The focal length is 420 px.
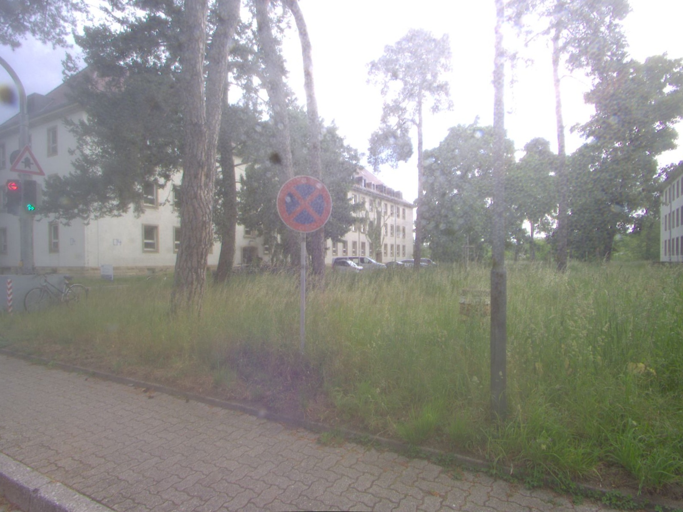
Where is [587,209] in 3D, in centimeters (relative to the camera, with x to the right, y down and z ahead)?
(2453, -447, 4309)

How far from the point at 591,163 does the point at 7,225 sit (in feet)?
181

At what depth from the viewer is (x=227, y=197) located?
1567 cm

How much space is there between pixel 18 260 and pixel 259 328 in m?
38.7

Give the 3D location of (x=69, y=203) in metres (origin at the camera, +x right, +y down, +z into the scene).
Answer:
(-10.73, -1.98, 16.08)

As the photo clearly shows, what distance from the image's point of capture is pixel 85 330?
6.34 m

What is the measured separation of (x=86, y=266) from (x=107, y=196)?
1691 cm

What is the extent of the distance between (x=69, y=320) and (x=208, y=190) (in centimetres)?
367

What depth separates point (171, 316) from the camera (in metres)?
5.46

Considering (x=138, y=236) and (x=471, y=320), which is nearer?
(x=471, y=320)

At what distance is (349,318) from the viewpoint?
543 cm

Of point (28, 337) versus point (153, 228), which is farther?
point (153, 228)

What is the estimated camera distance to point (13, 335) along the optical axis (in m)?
6.84

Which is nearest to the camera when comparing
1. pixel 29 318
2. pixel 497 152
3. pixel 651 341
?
pixel 497 152

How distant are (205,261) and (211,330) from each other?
212 centimetres

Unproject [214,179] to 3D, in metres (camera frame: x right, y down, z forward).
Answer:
(-2.30, -1.33, 7.48)

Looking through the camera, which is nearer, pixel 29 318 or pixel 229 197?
pixel 29 318

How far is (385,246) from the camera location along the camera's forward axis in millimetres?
75032

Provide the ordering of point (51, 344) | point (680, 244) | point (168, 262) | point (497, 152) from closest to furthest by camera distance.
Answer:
point (497, 152), point (51, 344), point (168, 262), point (680, 244)

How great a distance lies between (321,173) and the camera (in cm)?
1291

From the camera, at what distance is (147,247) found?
33.2 meters

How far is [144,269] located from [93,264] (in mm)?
4050

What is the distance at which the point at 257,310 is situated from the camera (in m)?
5.10
